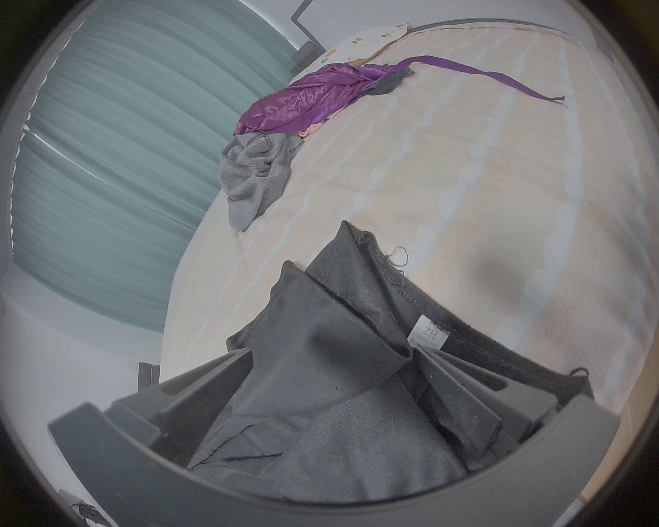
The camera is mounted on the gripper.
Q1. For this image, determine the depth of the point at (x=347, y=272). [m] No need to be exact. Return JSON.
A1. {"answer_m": 0.13}

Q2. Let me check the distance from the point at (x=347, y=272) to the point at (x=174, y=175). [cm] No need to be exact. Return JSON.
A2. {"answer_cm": 164}

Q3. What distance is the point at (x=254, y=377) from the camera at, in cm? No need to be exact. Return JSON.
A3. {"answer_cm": 15}

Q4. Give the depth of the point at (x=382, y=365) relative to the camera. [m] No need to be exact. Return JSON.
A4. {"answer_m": 0.09}

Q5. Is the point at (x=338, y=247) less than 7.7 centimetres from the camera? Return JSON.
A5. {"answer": false}

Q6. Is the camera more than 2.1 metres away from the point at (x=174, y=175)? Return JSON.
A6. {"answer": false}

